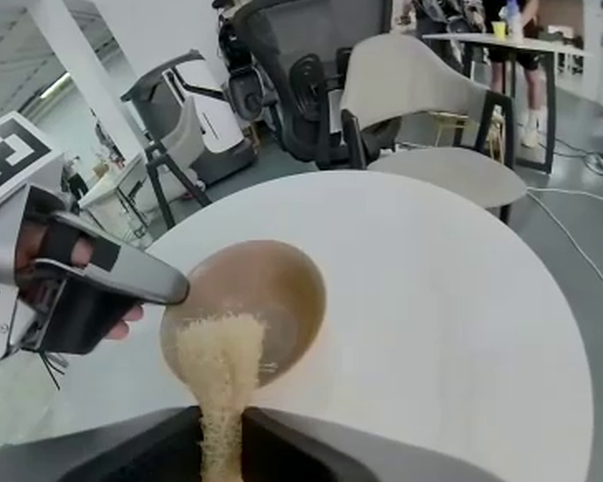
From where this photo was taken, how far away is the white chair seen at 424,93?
80.8 cm
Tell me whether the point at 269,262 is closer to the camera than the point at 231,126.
yes
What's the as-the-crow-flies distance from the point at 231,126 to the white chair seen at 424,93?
158.4 cm
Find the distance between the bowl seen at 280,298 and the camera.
18.5 cm
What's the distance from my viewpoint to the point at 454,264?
20.7 cm
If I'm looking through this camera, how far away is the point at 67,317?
11.3 cm
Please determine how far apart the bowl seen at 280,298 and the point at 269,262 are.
2.9 cm
